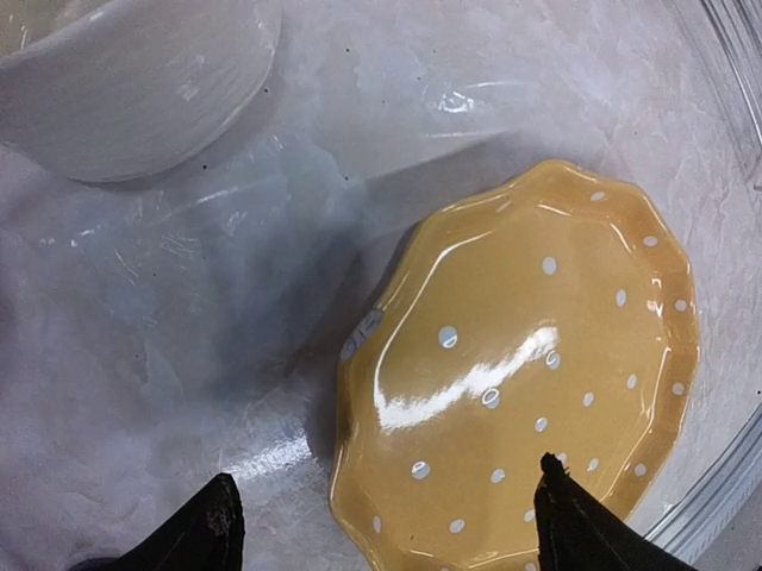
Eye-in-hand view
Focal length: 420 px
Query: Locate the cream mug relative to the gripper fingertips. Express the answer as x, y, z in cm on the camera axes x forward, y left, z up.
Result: (1.5, 8.9, 11.6)
